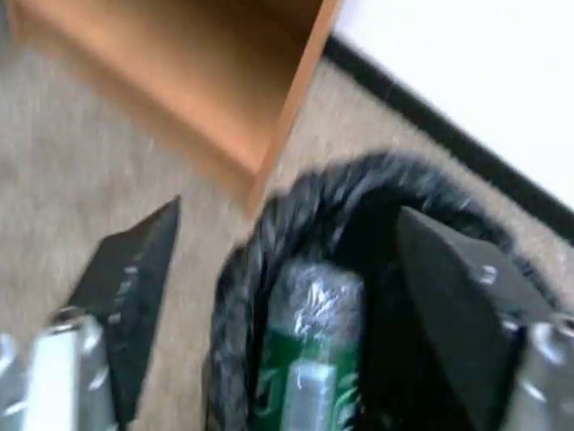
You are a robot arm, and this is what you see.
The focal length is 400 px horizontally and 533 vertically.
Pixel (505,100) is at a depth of 76.6 centimeters.
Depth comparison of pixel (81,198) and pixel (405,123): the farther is pixel (405,123).
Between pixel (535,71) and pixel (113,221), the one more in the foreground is pixel (113,221).
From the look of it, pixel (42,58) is 54.4 centimeters from the camera.
